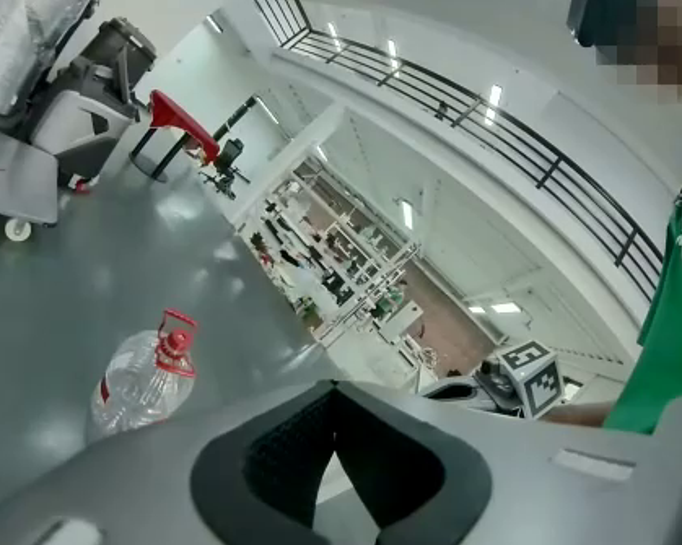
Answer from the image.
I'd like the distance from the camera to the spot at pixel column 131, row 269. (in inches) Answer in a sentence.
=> From the viewpoint of this photo, the spot at pixel column 131, row 269 is 47.9 in away.
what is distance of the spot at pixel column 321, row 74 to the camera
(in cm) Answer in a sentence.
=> The range from the camera to the spot at pixel column 321, row 74 is 327.2 cm.
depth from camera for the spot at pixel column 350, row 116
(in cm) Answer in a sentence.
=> Relative to the camera, the spot at pixel column 350, row 116 sits at a depth of 330.2 cm.
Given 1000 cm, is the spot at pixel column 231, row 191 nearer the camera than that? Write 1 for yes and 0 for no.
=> 1
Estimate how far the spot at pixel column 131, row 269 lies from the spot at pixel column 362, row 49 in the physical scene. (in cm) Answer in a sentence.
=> The distance of the spot at pixel column 362, row 49 from the spot at pixel column 131, row 269 is about 496.4 cm.
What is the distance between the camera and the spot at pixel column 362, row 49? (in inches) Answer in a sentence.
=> The z-distance from the camera to the spot at pixel column 362, row 49 is 139.6 in.
